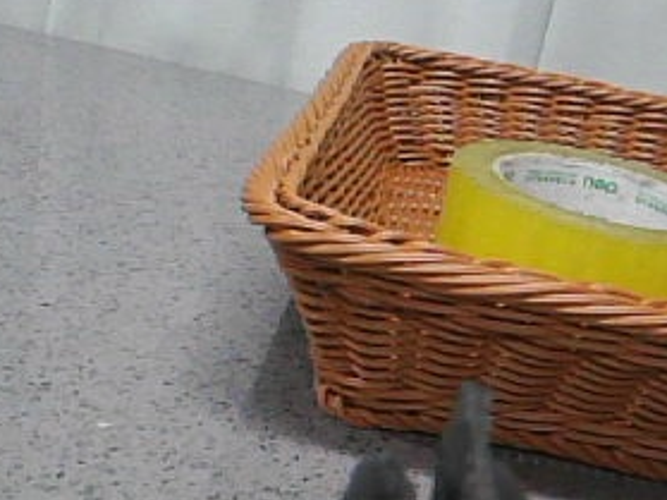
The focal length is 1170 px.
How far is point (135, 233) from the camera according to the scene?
0.480 m

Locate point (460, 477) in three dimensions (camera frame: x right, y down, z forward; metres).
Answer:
(0.012, 0.021, 0.108)

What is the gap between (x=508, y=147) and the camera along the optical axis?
1.483 ft

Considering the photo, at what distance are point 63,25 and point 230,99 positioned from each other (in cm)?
13.8

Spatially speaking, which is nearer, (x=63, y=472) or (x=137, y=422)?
(x=63, y=472)

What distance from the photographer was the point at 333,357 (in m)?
0.344

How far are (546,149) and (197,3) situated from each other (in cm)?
37.9

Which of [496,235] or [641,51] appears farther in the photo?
[641,51]

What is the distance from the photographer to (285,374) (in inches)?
15.00

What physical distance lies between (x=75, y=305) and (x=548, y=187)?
0.605 feet

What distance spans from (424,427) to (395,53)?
303 mm

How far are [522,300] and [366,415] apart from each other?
2.89 inches

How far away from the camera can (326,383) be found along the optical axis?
35.4cm

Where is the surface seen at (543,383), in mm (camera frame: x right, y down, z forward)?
(59, 38, 327)

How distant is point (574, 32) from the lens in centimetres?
75.4

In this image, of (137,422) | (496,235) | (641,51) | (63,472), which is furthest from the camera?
(641,51)

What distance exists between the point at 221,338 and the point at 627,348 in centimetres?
14.7

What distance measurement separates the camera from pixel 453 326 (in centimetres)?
31.6

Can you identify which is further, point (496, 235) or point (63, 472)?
point (496, 235)

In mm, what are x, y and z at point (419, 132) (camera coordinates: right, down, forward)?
(45, -61, 614)

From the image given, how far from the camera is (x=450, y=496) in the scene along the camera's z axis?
0.355 ft

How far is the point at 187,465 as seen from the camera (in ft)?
1.044

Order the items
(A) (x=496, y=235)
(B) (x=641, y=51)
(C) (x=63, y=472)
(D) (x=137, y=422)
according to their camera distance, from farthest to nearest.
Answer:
(B) (x=641, y=51), (A) (x=496, y=235), (D) (x=137, y=422), (C) (x=63, y=472)
